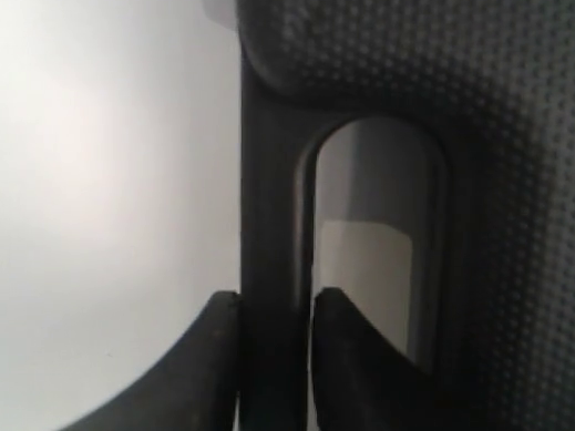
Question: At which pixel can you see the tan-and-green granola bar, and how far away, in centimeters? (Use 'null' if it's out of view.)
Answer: null

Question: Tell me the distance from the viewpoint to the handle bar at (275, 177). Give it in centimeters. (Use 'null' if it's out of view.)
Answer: 9.9cm

